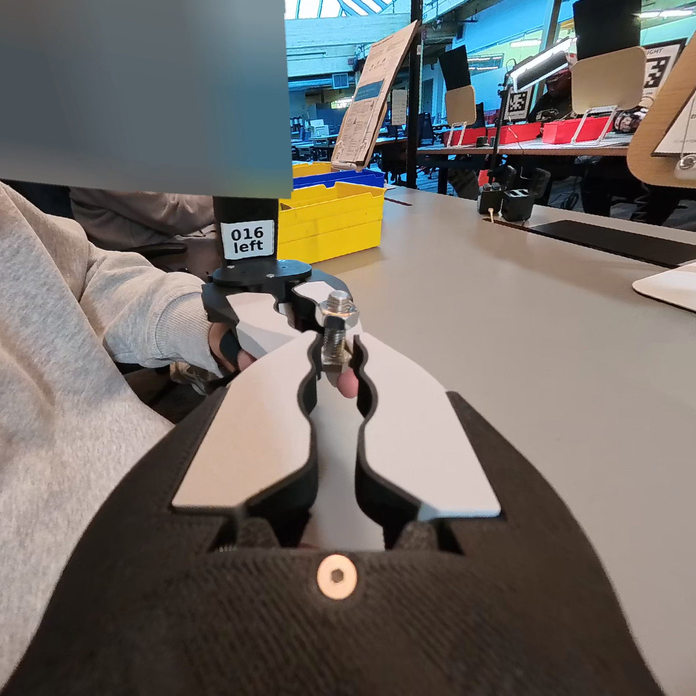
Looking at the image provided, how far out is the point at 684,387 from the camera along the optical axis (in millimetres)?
271

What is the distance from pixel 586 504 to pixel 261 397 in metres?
0.216

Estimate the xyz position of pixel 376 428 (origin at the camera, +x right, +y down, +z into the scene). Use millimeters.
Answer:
(7, 21, 83)

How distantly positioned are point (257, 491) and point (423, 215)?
2.925 feet

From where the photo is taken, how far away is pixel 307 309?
203mm

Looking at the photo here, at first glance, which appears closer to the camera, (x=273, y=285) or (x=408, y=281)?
(x=273, y=285)

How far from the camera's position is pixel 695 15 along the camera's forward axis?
5.137 metres

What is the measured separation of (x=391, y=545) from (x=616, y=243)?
62.7cm

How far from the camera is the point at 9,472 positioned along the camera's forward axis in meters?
0.177

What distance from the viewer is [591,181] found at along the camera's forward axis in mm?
1877

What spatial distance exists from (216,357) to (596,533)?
0.988 ft

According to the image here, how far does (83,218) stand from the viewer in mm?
867

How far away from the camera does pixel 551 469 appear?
21.9cm

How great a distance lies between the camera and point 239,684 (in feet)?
0.128

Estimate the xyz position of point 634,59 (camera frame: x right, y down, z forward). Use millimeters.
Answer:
(1243, -1257, 1468)

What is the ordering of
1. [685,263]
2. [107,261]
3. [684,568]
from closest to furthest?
[684,568] < [107,261] < [685,263]

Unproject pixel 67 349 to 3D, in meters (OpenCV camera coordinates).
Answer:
(-0.223, 0.001, 0.250)

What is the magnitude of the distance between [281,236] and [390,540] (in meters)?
0.486

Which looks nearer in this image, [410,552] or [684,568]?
[410,552]

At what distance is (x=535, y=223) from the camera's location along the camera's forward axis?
0.685 meters

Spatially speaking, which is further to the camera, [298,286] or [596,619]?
[298,286]

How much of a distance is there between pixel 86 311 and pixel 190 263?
743 mm

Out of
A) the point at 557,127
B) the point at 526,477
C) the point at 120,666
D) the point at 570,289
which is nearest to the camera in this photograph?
the point at 120,666
